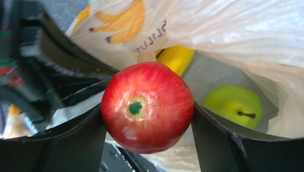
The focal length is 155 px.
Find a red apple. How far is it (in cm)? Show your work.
Location: (147, 105)
Edge pixels: (110, 80), (182, 135)
Apparent size = sqrt((182 - 110)**2 + (135 - 80)**2) = 91 px
Real size ~ 6.6 cm
Distance = focal length * real size / apparent size = 155 * 6.6 / 91 = 11.2 cm
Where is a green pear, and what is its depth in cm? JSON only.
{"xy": [233, 104], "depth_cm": 17.0}
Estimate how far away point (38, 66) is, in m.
0.110
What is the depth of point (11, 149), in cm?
4.6
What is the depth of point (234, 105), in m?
0.169
